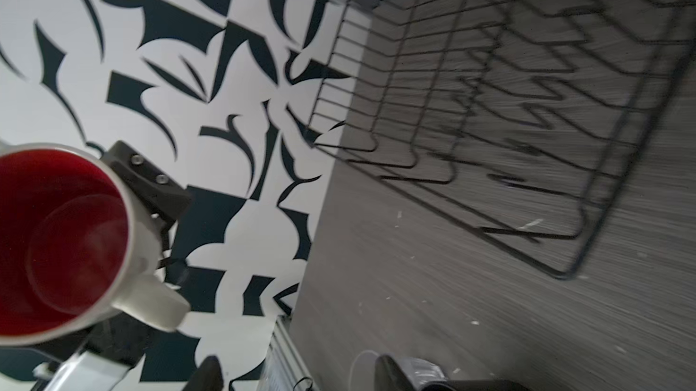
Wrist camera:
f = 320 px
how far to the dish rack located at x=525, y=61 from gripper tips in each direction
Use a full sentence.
Go 9.8 in to the right, 1.9 in up and 12.9 in forward.
